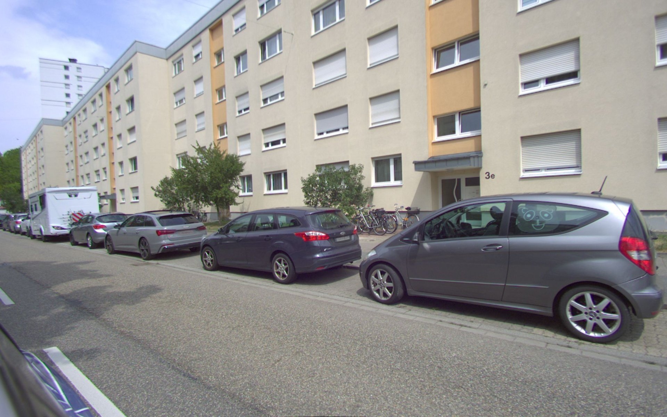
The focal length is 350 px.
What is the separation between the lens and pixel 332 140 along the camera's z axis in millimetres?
18044

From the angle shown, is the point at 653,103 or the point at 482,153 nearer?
the point at 653,103

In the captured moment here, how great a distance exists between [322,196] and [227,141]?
13558 millimetres

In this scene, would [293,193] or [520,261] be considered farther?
[293,193]

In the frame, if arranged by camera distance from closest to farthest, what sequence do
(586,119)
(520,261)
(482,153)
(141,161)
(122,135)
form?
(520,261)
(586,119)
(482,153)
(141,161)
(122,135)

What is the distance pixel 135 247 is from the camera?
1116 centimetres

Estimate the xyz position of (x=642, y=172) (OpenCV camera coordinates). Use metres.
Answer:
(8.89, -0.94, 9.80)

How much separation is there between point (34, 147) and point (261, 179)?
2530 inches

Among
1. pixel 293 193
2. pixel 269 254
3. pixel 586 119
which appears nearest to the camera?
pixel 269 254

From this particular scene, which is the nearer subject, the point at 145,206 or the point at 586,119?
the point at 586,119

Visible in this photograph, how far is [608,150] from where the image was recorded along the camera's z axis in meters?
10.3

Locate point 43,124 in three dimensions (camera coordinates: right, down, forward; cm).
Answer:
(-4547, -1277, 5537)

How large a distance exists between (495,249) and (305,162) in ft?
52.8

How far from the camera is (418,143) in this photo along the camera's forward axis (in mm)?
14645

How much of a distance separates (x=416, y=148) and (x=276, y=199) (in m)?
10.0

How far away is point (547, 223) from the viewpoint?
4009 millimetres

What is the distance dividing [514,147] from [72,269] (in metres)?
14.3

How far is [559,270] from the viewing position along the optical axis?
3789 mm

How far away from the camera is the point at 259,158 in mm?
22774

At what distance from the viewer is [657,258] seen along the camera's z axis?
11.3ft

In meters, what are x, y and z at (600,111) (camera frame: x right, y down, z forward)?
(8.15, -2.81, 10.40)

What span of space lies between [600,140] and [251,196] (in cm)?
1879

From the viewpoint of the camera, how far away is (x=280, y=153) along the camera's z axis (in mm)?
21226
